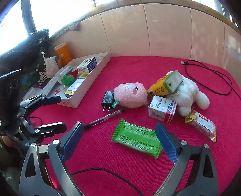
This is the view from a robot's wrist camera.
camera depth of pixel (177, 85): 14 centimetres
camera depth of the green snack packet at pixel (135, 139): 15 centimetres
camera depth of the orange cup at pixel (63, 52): 43 centimetres
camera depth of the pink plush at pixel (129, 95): 18 centimetres
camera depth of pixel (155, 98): 17 centimetres
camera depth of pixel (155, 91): 18 centimetres
